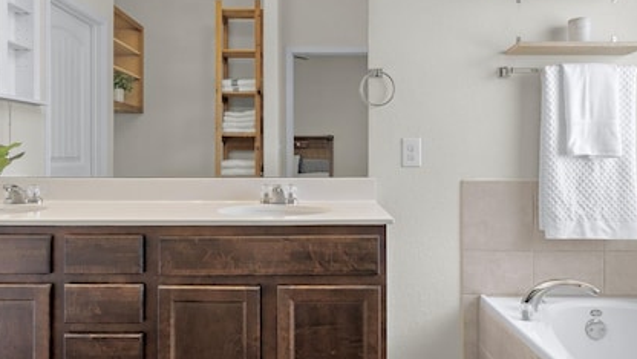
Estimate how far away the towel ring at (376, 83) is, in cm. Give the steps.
Endpoints: (377, 67), (377, 108)
Real size ≈ 16.5 cm
Size in the image = 108 - 67 = 41 px
Focal length ≈ 610 px
Distance from the camera = focal length × real size / size in the image = 610 × 16.5 / 41 = 245.5 cm
